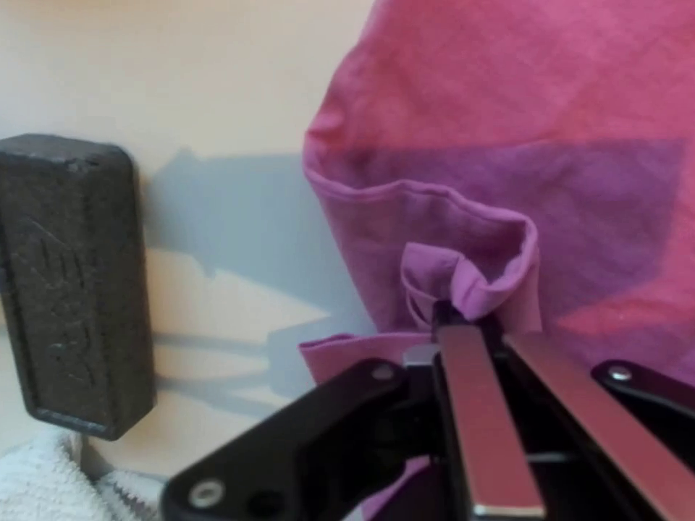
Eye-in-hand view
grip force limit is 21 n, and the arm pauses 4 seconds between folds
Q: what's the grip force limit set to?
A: 21 n
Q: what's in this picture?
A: a black robot gripper is pinching the edge of a pink cloth on a pale surface, with a dark grey block and part of a white towel off to the left.
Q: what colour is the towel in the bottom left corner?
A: it's white.
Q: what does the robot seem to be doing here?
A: it seems to be gripping a piece of fabric, maybe to fold or move it.
Q: quick q: the dark grey rectangular block at (x=65, y=289) farther from cam than point (x=334, y=425)? (yes/no)
A: Yes.
